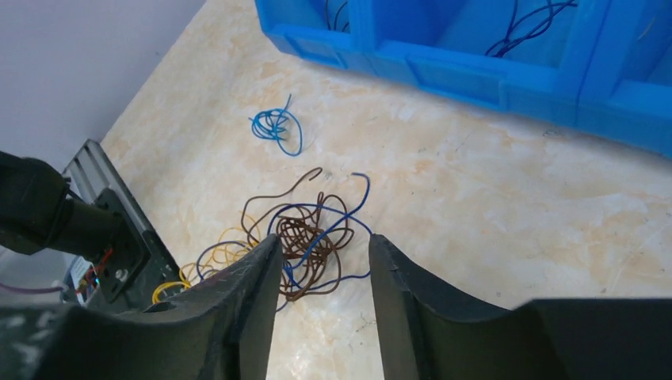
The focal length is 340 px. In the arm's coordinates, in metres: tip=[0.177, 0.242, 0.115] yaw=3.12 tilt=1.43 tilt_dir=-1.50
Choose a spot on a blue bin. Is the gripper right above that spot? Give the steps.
Blue bin: pixel (626, 91)
Spot straight below the gripper: (409, 293)
Offset right in the image ≈ 0.134 m
Offset up in the image ≈ 0.063 m
Image right, in the arm's axes = (cos(yaw), sin(yaw)) = (cos(3.12), sin(3.12)) = (-1.000, 0.022)
Image up, in the arm's axes = (-sin(yaw), cos(yaw)) = (-0.022, -1.000)
Move = offset right × image right + offset up × image up = 0.134 × (-1.000, 0.022) + 0.063 × (-0.022, -1.000) = (-0.135, -0.060) m
Target = tip + move = (0.177, 0.242) + (-0.135, -0.060) = (0.042, 0.182) m
Length of the move = √((-0.135)² + (-0.060)²) = 0.148 m
Lined up (within 0.02 m)? 0.148 ≥ 0.02, so no
